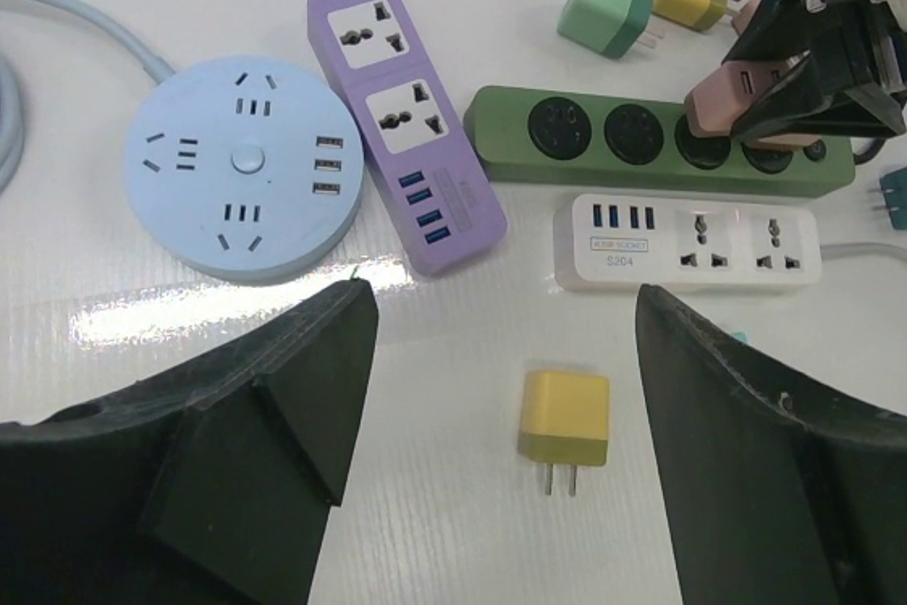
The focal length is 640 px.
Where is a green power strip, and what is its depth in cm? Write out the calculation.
Position in the image: (577, 139)
Endpoints: (657, 188), (663, 103)
Size in pixels = √((663 - 657)² + (188 - 103)²) = 85 px
Physical size ≈ 5.0 cm
Depth = focal length · physical size / size in pixels = 640 · 5.0 / 85 = 37.6 cm
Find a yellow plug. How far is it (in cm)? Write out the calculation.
Position in the image: (565, 426)
Endpoints: (521, 431), (607, 435)
Size in pixels = √((607 - 521)² + (435 - 431)²) = 86 px
Physical size ≈ 4.3 cm
Depth = focal length · physical size / size in pixels = 640 · 4.3 / 86 = 32.0 cm
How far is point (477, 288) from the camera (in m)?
0.344
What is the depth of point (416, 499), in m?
0.311
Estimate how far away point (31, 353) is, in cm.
28.1
